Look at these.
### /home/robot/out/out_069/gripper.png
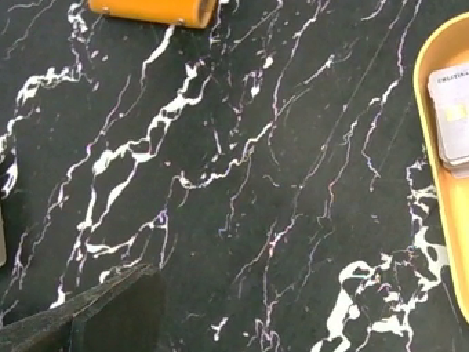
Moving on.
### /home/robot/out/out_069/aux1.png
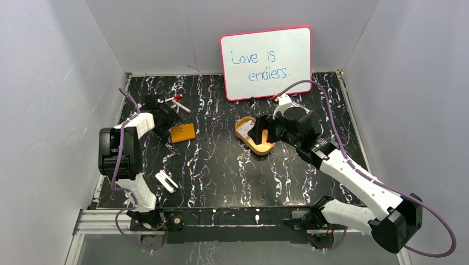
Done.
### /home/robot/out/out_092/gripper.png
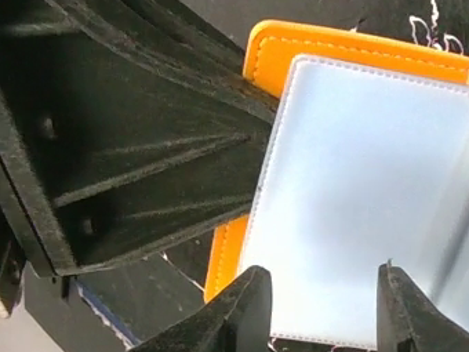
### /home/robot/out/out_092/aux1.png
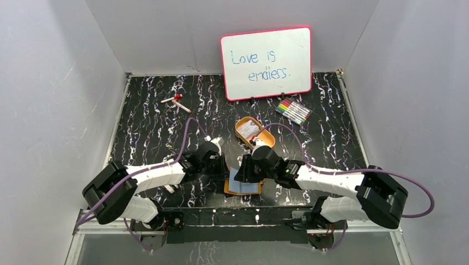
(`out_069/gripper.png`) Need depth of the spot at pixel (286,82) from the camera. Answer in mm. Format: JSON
{"value_mm": 416}
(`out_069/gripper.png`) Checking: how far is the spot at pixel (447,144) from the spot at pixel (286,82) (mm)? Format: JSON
{"value_mm": 134}
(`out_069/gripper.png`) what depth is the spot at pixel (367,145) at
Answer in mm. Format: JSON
{"value_mm": 376}
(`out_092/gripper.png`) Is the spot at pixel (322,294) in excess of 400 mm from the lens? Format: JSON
{"value": false}
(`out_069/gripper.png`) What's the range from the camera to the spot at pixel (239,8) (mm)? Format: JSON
{"value_mm": 451}
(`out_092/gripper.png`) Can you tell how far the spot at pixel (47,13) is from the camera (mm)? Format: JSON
{"value_mm": 126}
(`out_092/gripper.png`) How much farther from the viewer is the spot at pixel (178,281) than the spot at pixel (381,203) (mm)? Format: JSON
{"value_mm": 144}
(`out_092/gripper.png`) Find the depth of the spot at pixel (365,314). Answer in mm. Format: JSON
{"value_mm": 174}
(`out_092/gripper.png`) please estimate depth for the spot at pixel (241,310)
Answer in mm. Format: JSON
{"value_mm": 115}
